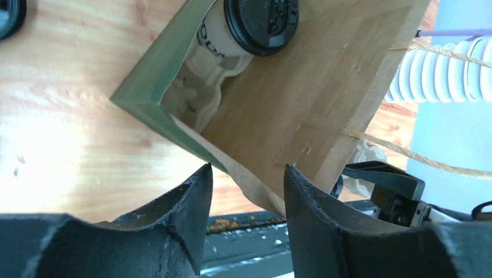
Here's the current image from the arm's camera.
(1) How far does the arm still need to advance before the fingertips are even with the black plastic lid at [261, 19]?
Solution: 19.1 cm.
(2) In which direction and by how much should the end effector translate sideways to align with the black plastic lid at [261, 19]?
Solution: Right: 1.3 cm.
